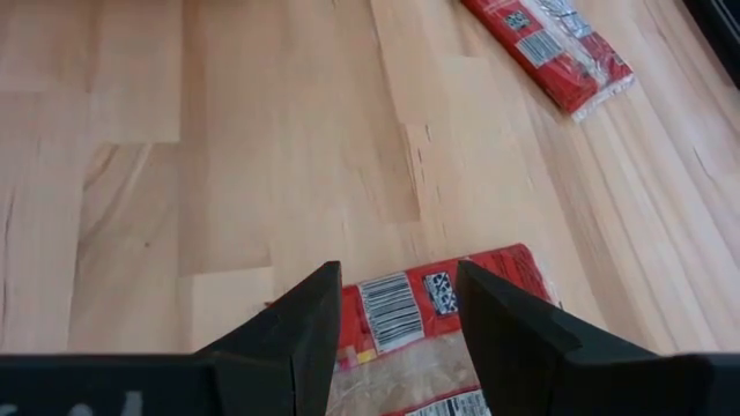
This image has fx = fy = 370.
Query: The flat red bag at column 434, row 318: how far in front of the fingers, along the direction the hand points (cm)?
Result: 6.7 cm from the fingertips.
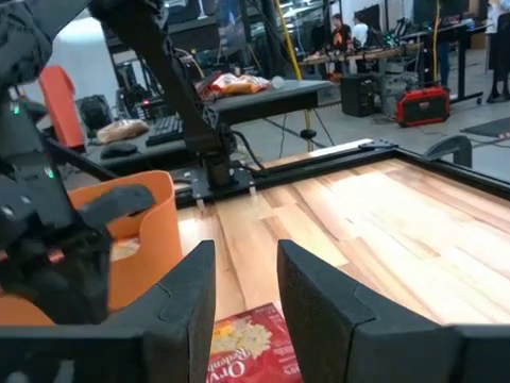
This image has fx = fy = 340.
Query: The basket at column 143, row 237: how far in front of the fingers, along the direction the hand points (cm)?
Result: 24.4 cm from the fingertips.
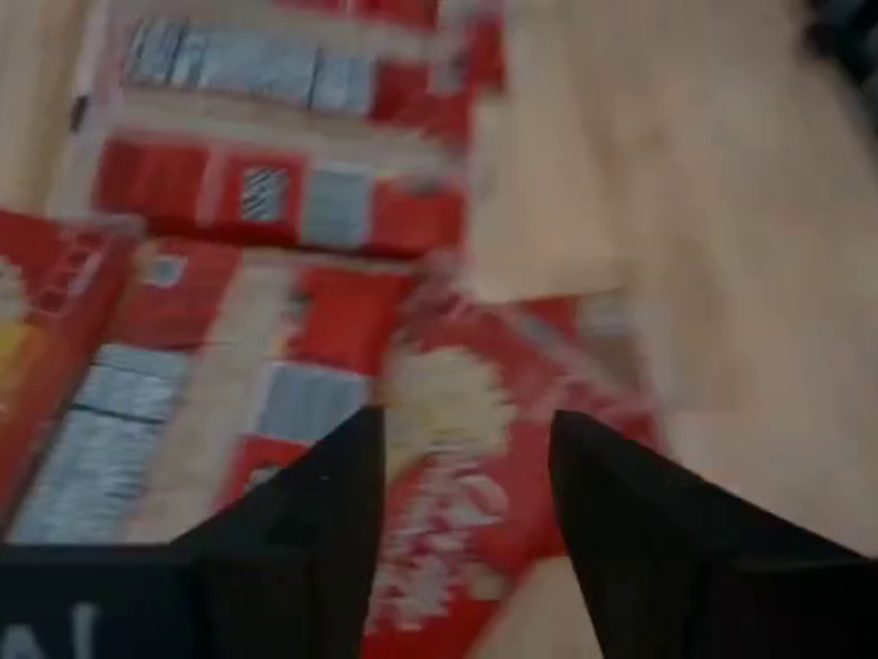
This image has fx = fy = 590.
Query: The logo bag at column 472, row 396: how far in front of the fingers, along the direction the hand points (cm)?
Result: 12.3 cm from the fingertips.
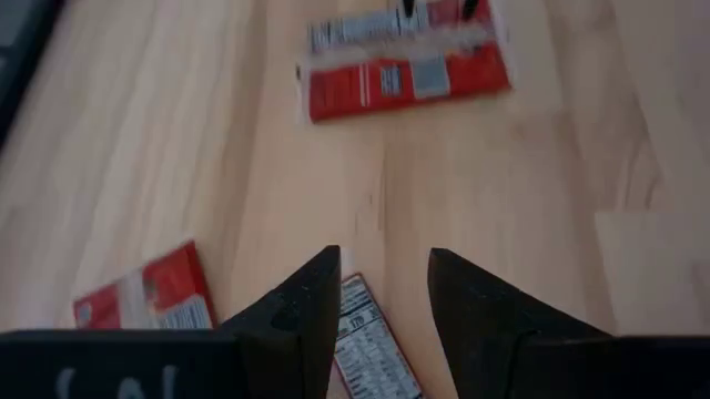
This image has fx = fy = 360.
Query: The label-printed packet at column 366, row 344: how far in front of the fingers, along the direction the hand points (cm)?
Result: 8.5 cm from the fingertips.
